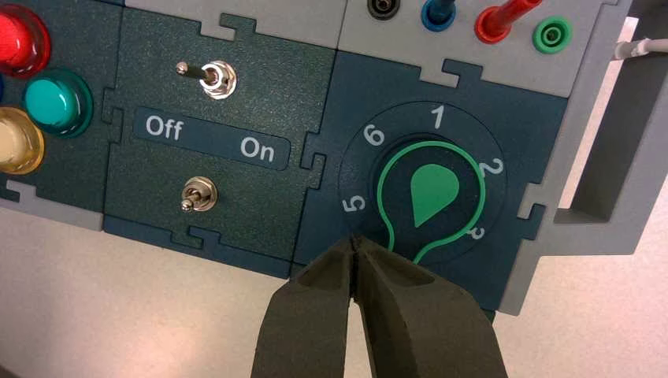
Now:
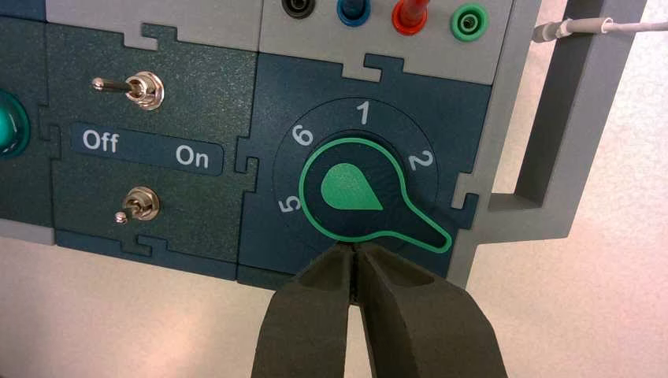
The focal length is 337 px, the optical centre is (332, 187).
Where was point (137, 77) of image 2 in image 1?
[213, 65]
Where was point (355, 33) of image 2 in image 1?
[437, 38]
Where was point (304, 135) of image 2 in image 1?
[375, 135]
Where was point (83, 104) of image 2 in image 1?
[152, 89]
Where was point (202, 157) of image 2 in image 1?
[267, 150]
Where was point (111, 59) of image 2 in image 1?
[186, 46]
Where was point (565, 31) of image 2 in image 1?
[643, 50]
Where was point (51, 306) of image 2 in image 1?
[68, 297]
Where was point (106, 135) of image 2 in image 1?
[171, 121]
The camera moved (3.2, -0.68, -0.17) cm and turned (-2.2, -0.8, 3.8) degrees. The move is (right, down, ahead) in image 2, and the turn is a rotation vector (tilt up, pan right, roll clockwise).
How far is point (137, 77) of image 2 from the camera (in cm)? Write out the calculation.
In image 1: (213, 65)
Lens distortion: small
With the camera's turn undone = (213, 65) rotated by (2.2, 0.8, -3.8) degrees = (208, 59)
Parallax in x = 208 − 137 = 71 px
Pixels from centre = 208 − 332 = -124 px
Depth = (focal length × move right − pixels from centre × move ahead) / parallax = (337 × 3.2 − (-124) × (-0.17)) / 71 = (1078.4 − 21.08) / 71 = 1057.32 / 71 = 14.9 cm
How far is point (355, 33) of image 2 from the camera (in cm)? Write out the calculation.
In image 1: (437, 38)
Lens distortion: small
With the camera's turn undone = (437, 38) rotated by (2.2, 0.8, -3.8) degrees = (433, 15)
Parallax in x = 433 − 355 = 78 px
Pixels from centre = 433 − 332 = 101 px
Depth = (focal length × move right − pixels from centre × move ahead) / parallax = (337 × 3.2 − 101 × (-0.17)) / 78 = (1078.4 − (-17.17)) / 78 = 1095.57 / 78 = 14.0 cm
